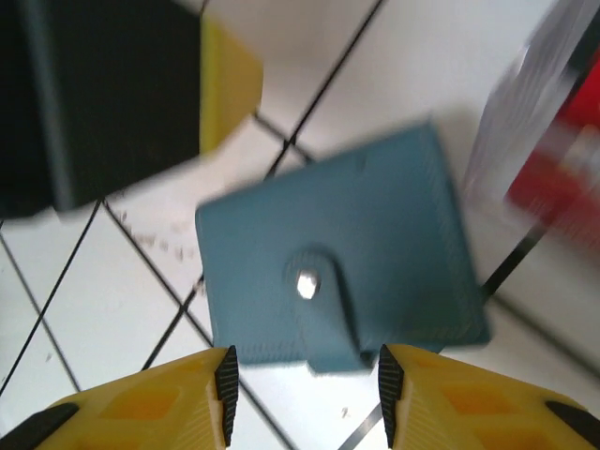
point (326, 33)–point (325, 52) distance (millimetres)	9
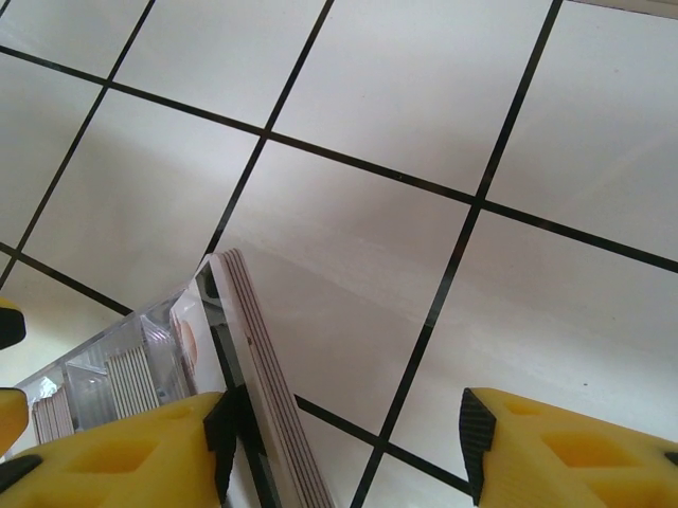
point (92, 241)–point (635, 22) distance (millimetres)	257
